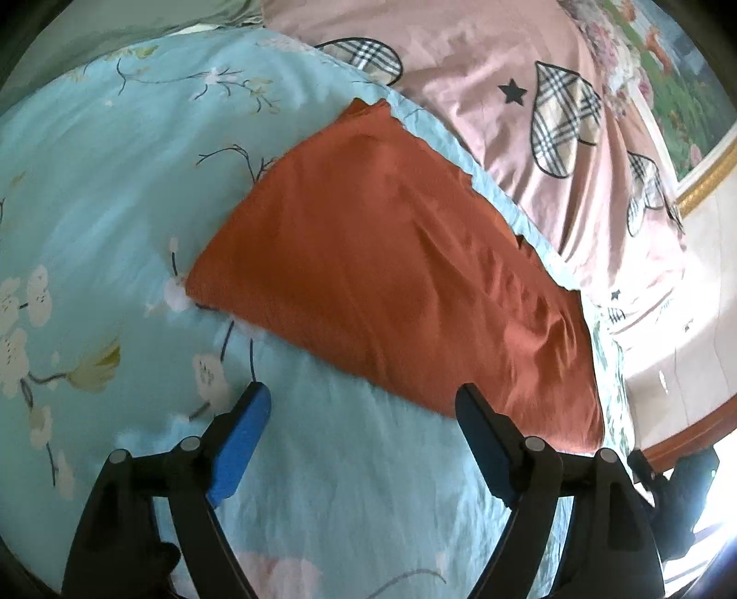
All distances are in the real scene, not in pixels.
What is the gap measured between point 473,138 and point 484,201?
0.13 meters

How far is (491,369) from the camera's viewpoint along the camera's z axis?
0.661ft

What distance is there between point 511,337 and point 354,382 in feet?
0.59

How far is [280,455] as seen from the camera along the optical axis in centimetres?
10.2

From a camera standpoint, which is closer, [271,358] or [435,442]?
[271,358]

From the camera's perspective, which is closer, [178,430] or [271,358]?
[178,430]

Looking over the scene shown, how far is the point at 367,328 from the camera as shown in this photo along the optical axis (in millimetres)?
150

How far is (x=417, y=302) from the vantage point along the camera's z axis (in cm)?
18.0

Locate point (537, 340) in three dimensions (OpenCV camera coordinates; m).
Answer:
(0.207, 0.037, 0.291)

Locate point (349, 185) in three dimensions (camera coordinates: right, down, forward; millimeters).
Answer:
(-9, -86, 184)

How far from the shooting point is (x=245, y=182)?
0.15 m

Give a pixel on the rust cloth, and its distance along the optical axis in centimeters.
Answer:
(387,286), 17.1 centimeters

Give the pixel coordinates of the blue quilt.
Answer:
(115,194)

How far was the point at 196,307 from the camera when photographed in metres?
0.11

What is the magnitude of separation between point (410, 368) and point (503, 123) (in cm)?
41.1

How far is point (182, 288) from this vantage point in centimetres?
11.0

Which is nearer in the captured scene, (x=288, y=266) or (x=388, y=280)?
(x=288, y=266)

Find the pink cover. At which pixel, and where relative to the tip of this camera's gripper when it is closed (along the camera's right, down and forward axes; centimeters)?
[530, 138], offset (26.5, -30.4, 20.2)

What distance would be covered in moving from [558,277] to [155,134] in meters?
0.62

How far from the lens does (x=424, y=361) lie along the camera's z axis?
0.16 meters
